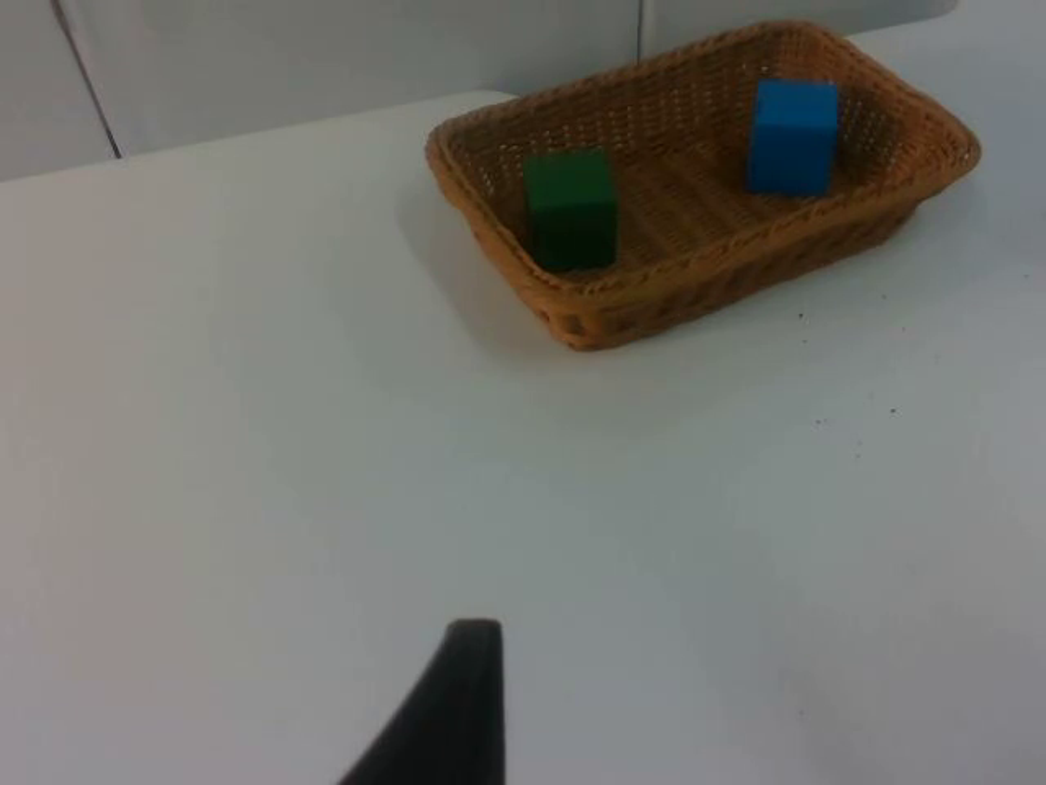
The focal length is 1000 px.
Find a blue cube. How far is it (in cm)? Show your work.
Position in the image: (796, 113)
Edge pixels: (788, 193), (799, 82)
Apparent span = √((799 - 788)² + (193 - 82)²) = 112 px
Actual span ≈ 6.8 cm
Depth = focal length · actual span / apparent span = 1000 · 6.8 / 112 = 60.7 cm
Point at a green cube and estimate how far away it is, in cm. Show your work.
Position in the image: (572, 197)
Edge pixels: (566, 152), (578, 269)
Apparent span = √((578 - 566)² + (269 - 152)²) = 118 px
Actual span ≈ 6.9 cm
Depth = focal length · actual span / apparent span = 1000 · 6.9 / 118 = 58.5 cm
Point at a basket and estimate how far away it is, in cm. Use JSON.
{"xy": [688, 269], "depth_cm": 52.1}
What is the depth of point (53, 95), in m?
0.678
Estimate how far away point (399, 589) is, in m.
0.473
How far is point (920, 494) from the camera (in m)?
0.498
